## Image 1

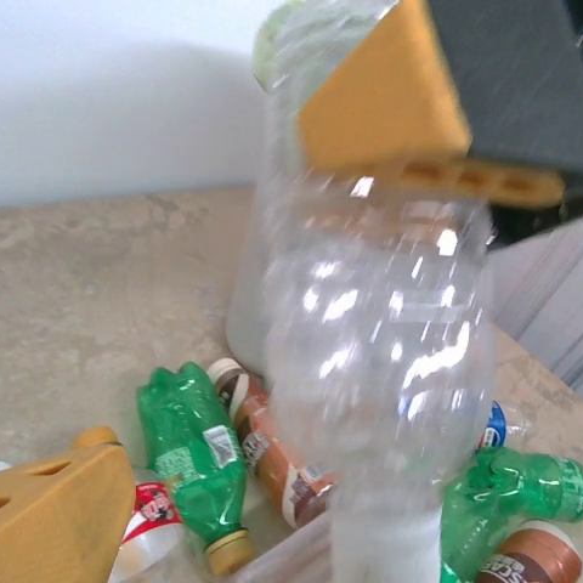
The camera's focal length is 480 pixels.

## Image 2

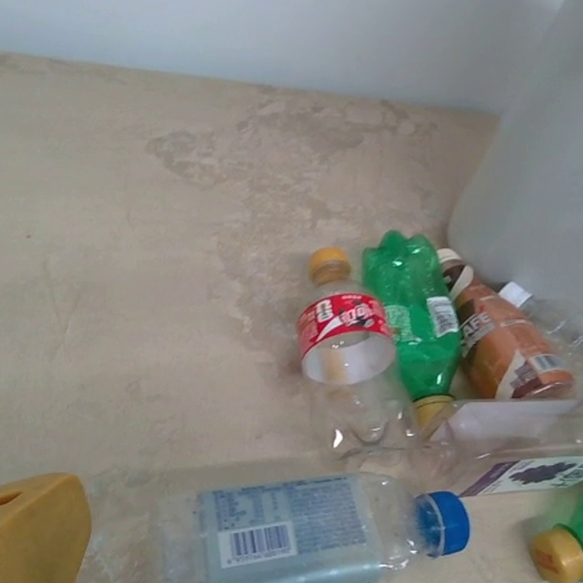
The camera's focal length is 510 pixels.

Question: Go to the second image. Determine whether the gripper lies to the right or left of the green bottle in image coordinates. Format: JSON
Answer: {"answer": "left"}

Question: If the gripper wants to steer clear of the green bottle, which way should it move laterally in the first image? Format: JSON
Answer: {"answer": "right"}

